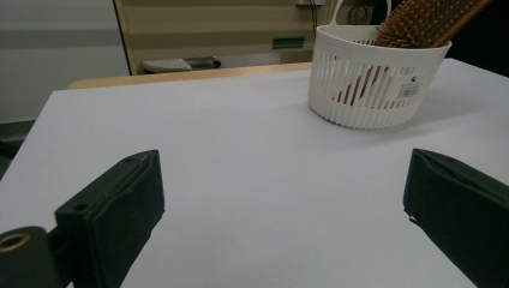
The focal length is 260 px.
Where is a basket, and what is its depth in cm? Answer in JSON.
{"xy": [370, 81], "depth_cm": 28.2}
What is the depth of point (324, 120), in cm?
33.7
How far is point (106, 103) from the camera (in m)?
0.344
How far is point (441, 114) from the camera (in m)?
0.368
